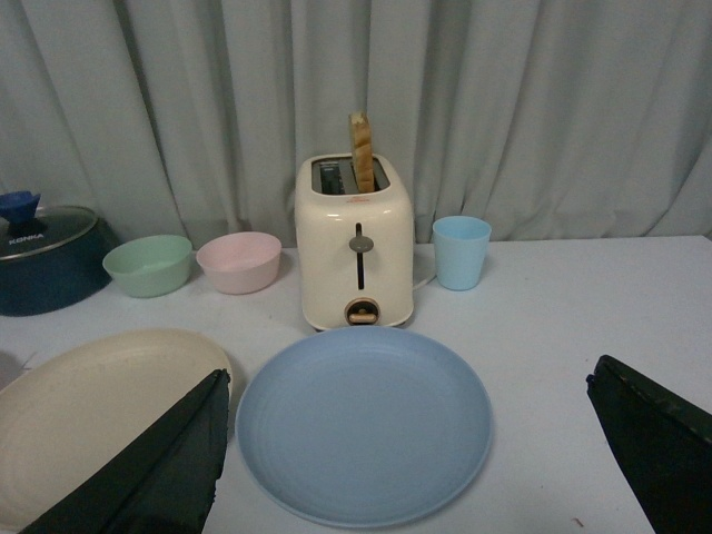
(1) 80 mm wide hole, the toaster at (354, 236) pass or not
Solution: Nope
